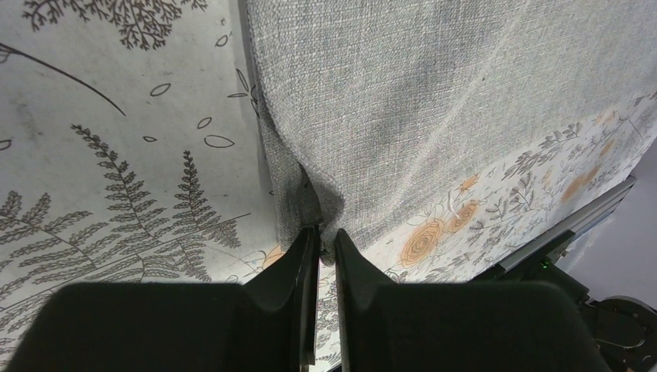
> Point (x=229, y=100) — depth?
(A) 17.7 centimeters
(B) 10.2 centimeters
(C) 30.8 centimeters
(D) 53.5 centimeters
B
> Compute the norm of the vector from point (x=325, y=87) to point (x=581, y=43).
(A) 12.3 centimeters
(B) 18.7 centimeters
(C) 8.1 centimeters
B
> Point (x=627, y=51) — depth?
(A) 24.8 centimeters
(B) 101.6 centimeters
(C) 50.2 centimeters
(D) 12.3 centimeters
A
> Estimate the real-world distance between point (x=84, y=46) and point (x=627, y=51).
(A) 33.7 centimeters
(B) 23.0 centimeters
(C) 49.3 centimeters
(D) 15.8 centimeters
A
> From where this photo was taken, how far away is point (x=84, y=46)?
(A) 14.2 centimeters
(B) 7.6 centimeters
(C) 26.4 centimeters
B
> Using depth, how far is point (x=229, y=100) from point (x=584, y=86)?
(A) 26.0 centimeters
(B) 47.7 centimeters
A
> Work out how far point (x=495, y=39) is from the camera's viewpoint.
(A) 51.8 centimeters
(B) 15.0 centimeters
(C) 27.9 centimeters
B
